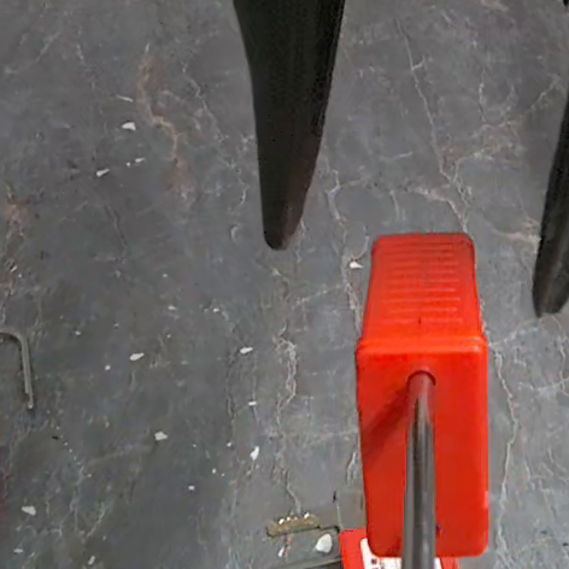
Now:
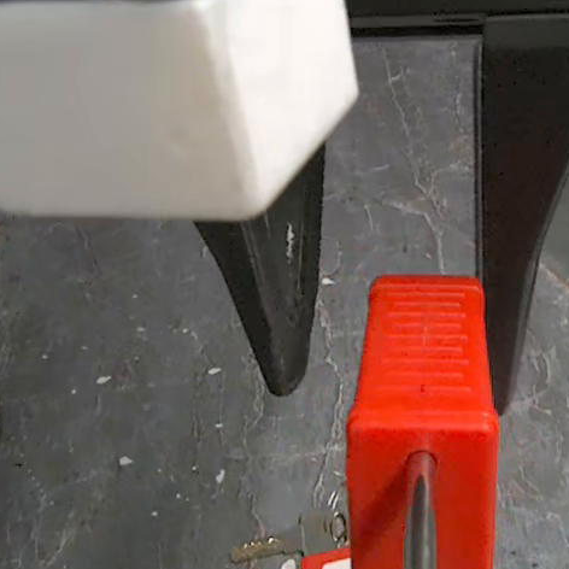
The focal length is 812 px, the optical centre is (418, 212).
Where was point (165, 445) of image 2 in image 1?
[200, 421]
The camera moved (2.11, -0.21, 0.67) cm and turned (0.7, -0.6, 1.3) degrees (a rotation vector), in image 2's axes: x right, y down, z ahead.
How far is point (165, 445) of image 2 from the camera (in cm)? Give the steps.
Same point in image 1: (200, 421)
Lens distortion: small, but non-square pixels can throw off triangulation
Depth ≈ 38.9 cm
